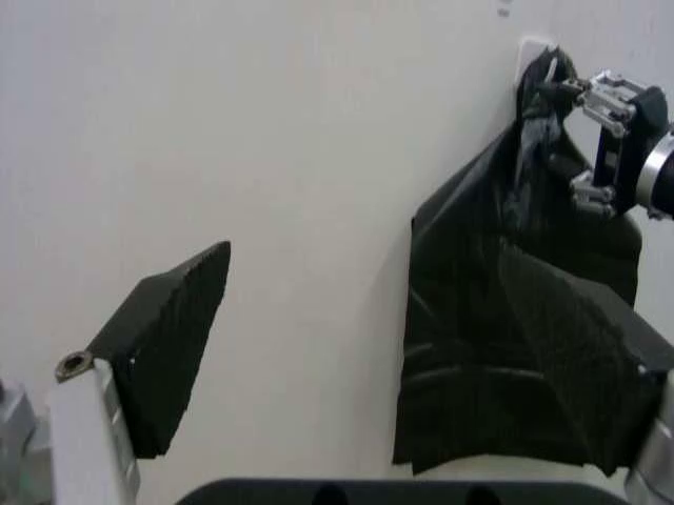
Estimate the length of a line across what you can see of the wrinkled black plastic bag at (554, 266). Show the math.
Physical span ≈ 32.1 cm
Opposite edges: (410, 255), (636, 273)
Span in pixels = √((636 − 410)² + (273 − 255)²) = 227 px
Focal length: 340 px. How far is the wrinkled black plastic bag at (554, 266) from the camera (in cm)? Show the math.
Distance = focal length × physical span / span in pixels = 340 × 32.1 / 227 = 48.1 cm
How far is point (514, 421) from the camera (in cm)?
50.4
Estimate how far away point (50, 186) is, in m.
0.406
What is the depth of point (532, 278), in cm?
10.5
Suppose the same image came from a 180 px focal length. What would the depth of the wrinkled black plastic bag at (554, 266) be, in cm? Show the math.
Distance = focal length × physical span / span in pixels = 180 × 32.1 / 227 = 25.5 cm
